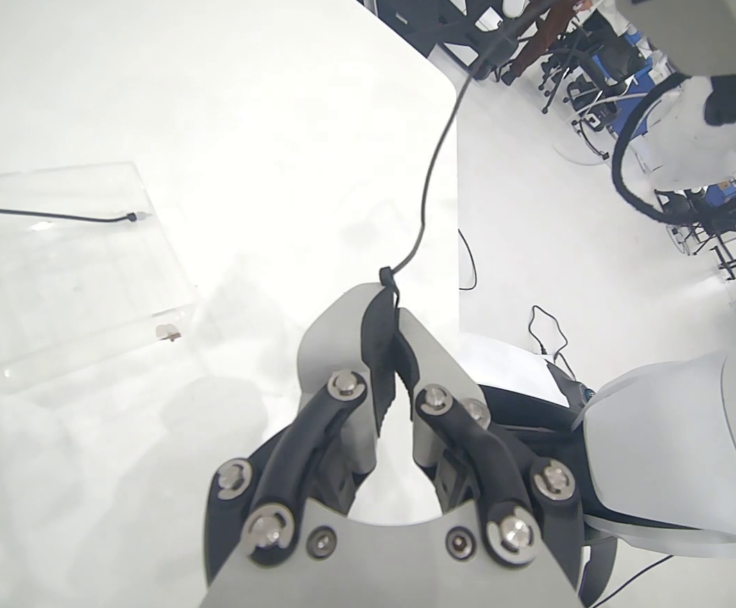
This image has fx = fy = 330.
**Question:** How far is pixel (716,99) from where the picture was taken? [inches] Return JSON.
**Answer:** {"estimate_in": 3.3}

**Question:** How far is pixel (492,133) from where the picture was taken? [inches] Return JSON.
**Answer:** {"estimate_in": 82.1}

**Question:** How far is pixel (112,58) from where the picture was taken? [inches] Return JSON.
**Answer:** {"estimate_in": 9.9}

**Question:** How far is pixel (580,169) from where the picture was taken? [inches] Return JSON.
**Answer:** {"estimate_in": 104.3}

